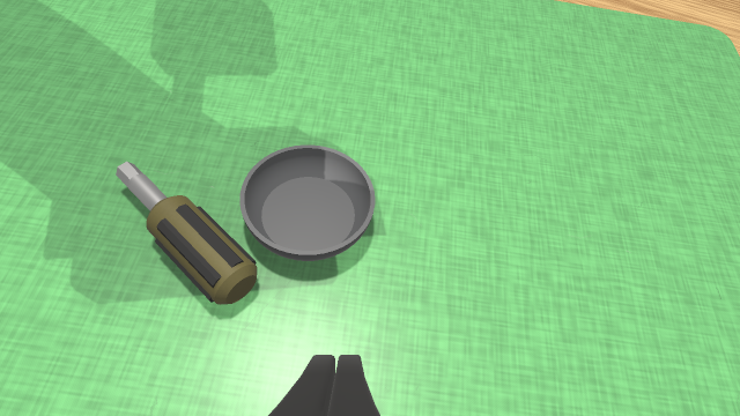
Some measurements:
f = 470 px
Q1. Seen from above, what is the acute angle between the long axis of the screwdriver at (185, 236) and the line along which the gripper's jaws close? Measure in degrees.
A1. 43

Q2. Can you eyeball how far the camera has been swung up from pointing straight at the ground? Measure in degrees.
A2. 34

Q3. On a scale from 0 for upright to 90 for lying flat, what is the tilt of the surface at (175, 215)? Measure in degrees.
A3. 82

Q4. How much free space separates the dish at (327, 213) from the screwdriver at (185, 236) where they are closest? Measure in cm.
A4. 0.7

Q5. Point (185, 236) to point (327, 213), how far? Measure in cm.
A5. 6.3

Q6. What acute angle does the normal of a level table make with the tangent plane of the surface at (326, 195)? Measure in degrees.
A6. 90

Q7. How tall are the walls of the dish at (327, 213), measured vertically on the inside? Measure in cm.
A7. 1.4

